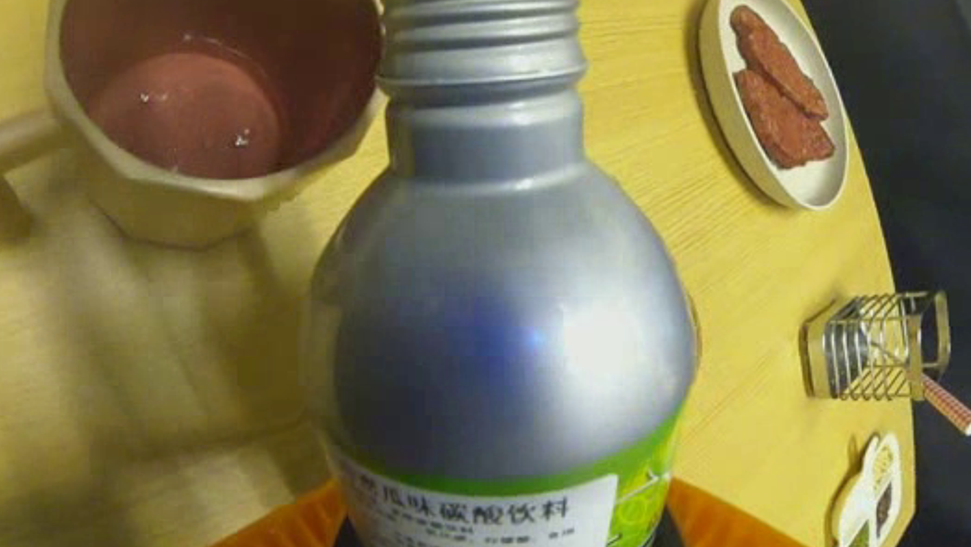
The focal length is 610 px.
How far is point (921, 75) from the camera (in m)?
0.567
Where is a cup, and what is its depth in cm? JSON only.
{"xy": [217, 65], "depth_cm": 19.3}
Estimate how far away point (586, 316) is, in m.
0.074
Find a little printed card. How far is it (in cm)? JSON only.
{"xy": [868, 501], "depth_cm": 43.6}
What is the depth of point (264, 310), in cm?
20.9
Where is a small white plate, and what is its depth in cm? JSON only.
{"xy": [721, 93], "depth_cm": 36.9}
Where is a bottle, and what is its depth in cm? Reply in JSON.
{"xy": [504, 297], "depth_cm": 7.3}
